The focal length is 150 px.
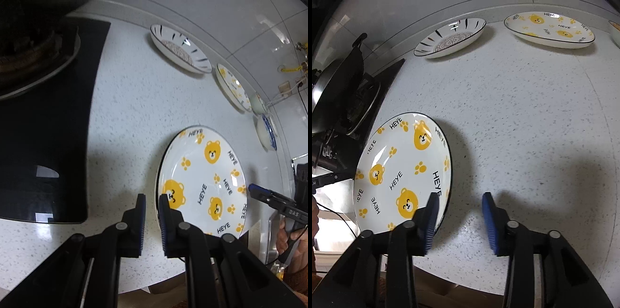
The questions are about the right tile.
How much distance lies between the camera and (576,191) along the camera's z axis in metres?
0.108

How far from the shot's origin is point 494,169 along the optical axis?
0.490 feet

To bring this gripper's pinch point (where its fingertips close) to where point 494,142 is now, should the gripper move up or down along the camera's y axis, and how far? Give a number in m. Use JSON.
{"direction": "up", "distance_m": 0.054}

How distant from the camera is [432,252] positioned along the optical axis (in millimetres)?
140

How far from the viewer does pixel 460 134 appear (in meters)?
0.180

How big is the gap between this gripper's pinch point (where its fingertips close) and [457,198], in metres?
0.027

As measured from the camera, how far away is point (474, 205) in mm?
144

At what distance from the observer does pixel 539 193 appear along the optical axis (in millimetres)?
124

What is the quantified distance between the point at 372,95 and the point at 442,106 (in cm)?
30.8

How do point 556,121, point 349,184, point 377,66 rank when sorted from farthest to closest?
point 377,66
point 349,184
point 556,121

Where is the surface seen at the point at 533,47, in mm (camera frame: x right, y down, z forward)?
(125, -193, 189)

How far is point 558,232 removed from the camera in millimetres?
65

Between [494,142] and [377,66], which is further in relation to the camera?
[377,66]

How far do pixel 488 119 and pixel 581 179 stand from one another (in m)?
0.127

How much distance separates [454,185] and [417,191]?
5.0 centimetres

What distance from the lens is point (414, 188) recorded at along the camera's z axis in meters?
0.174

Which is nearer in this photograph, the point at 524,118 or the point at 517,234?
the point at 517,234

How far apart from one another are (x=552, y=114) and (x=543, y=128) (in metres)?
0.024

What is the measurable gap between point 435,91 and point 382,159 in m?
0.147

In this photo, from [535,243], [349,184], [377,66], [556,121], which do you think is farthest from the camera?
[377,66]

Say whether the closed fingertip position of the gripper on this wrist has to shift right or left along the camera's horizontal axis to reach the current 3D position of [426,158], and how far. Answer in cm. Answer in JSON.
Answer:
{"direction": "left", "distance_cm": 4.4}

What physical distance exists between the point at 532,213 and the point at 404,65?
1.531 ft

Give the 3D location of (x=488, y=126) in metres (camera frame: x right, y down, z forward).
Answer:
(0.027, -0.032, 0.169)

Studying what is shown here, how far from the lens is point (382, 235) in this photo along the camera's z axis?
0.220 feet

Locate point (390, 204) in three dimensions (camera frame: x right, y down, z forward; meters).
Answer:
(-0.109, 0.072, 0.182)

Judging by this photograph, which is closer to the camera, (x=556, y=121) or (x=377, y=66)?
(x=556, y=121)

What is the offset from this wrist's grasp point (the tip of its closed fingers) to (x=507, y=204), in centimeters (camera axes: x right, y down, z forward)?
(4.7, 0.8, 0.4)
